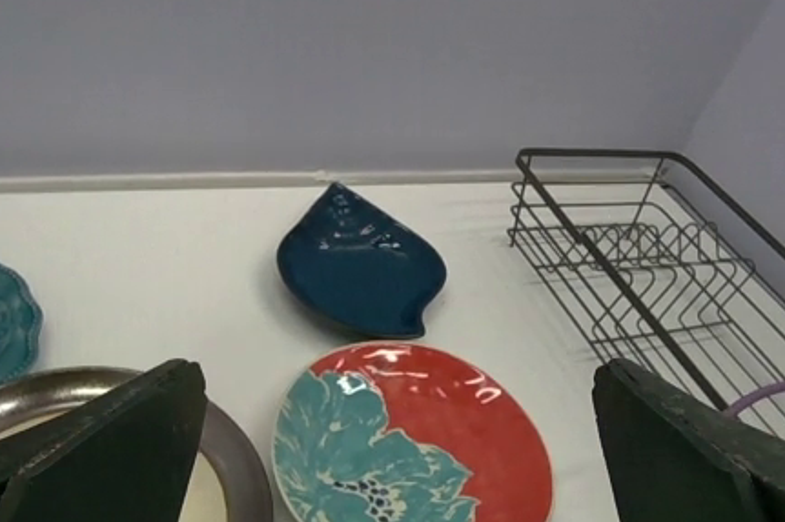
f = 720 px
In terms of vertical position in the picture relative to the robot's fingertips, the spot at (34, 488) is further down.
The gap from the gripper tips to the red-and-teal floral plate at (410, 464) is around 40.4 cm.
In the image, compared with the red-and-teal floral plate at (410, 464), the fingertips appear higher.
